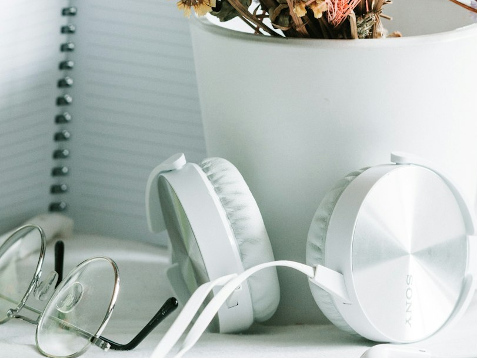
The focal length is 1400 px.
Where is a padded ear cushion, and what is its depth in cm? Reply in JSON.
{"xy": [246, 232], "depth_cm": 61.1}
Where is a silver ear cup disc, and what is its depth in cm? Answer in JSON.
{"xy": [410, 254], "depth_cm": 60.2}
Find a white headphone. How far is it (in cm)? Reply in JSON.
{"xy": [350, 255], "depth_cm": 58.9}
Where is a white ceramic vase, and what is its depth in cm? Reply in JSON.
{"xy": [341, 112], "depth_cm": 61.4}
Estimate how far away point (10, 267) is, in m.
0.667
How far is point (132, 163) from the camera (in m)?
0.767
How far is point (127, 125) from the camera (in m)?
0.765
